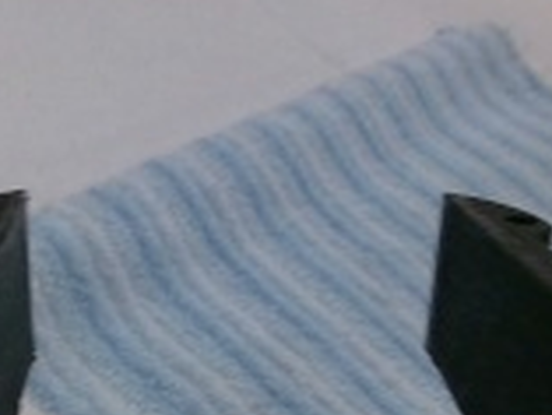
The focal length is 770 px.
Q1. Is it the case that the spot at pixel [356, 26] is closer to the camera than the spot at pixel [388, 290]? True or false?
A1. false

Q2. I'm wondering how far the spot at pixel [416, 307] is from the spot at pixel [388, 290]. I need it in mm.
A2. roughly 8 mm

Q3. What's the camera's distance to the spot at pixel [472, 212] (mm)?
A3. roughly 99 mm

